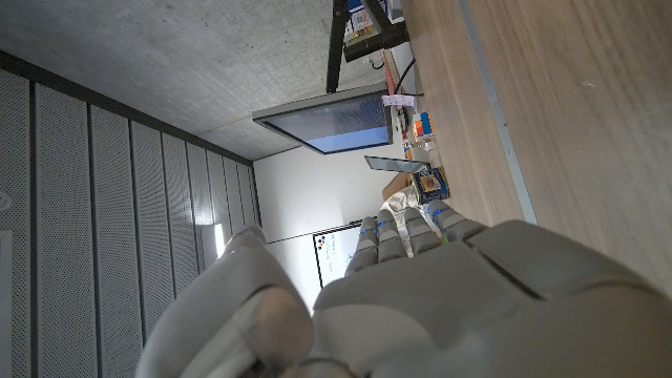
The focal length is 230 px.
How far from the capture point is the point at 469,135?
0.325m

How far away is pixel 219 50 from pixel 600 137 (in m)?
1.488

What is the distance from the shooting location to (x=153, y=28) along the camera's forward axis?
103.3 centimetres

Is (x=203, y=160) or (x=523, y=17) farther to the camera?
(x=203, y=160)

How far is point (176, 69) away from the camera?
126.3 cm

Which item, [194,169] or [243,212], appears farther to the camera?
[243,212]

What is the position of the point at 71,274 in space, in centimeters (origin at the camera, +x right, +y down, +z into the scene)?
(-118.6, 30.4, 104.1)

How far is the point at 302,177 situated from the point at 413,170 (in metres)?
1.642

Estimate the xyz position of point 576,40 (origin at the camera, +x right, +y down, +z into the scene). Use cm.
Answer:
(14.4, -8.8, 14.0)

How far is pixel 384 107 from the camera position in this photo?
2.172 ft

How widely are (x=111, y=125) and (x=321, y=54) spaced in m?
1.264

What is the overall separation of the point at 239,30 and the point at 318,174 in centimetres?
140.3

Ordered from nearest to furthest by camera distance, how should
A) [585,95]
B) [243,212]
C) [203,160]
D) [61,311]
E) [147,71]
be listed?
[585,95], [61,311], [147,71], [203,160], [243,212]

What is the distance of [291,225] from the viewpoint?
7.892 ft

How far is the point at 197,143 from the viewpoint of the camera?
190.9cm

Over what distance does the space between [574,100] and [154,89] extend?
1805mm

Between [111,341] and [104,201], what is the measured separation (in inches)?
25.35

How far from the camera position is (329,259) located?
7.193 feet

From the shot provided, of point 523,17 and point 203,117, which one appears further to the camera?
point 203,117

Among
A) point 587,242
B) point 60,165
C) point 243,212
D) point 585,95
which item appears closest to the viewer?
point 585,95

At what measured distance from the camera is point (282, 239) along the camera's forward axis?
7.925 ft

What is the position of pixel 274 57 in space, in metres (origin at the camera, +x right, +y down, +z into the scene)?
(-0.356, -0.751, 1.325)

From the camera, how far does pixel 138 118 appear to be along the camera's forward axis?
148.6cm
